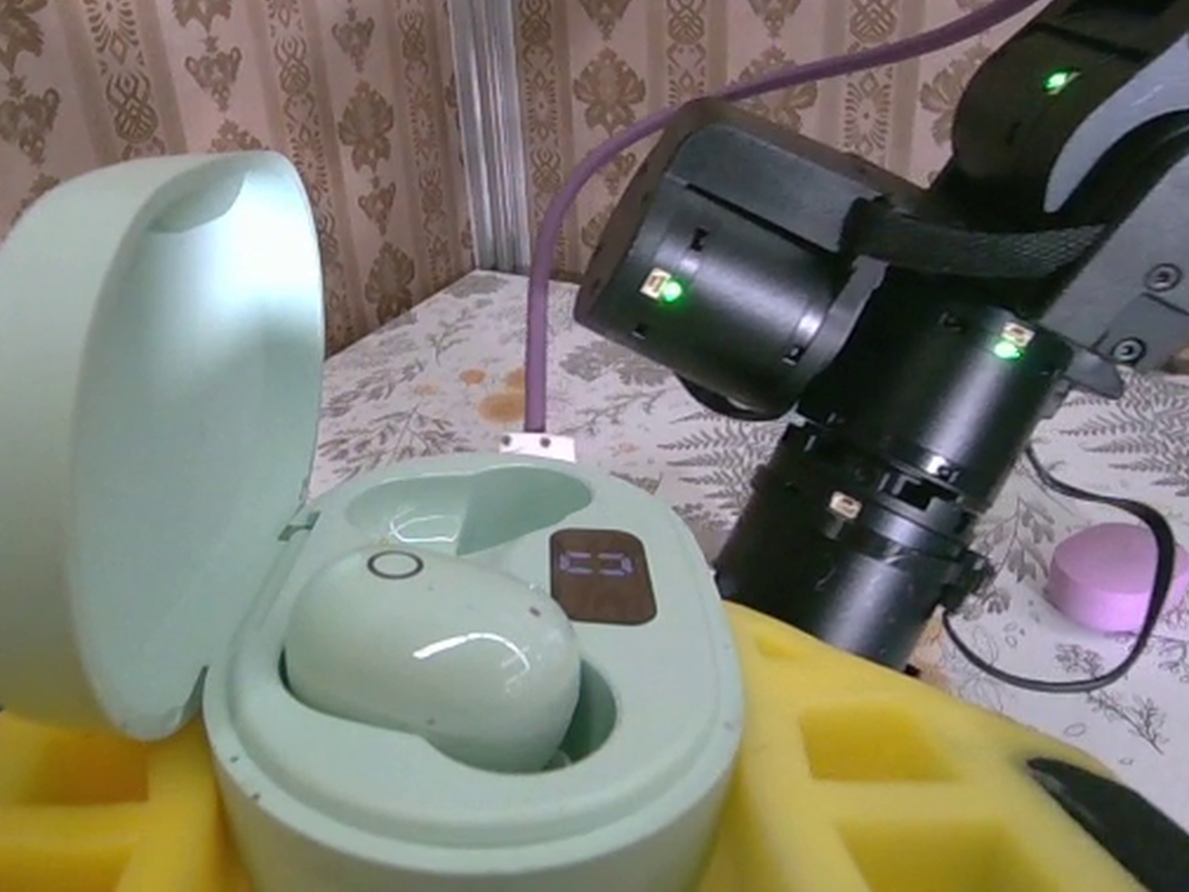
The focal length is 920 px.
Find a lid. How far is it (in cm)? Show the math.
Position in the image: (111, 481)
Endpoints: (89, 726), (166, 159)
Size in the image = sqrt((166 - 89)^2 + (726 - 159)^2) = 572 px
Actual size: about 3.7 cm
Distance = focal length * actual size / size in the image = 920 * 3.7 / 572 = 6.0 cm
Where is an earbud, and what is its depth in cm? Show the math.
Position in the image: (436, 646)
Endpoints: (296, 600), (575, 701)
Size in the image = sqrt((575 - 296)^2 + (701 - 600)^2) = 297 px
Actual size: about 2.1 cm
Distance = focal length * actual size / size in the image = 920 * 2.1 / 297 = 6.5 cm
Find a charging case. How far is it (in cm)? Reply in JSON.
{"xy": [133, 537], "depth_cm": 6.8}
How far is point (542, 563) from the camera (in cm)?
7.8
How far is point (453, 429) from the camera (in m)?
0.605
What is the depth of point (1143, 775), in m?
0.328
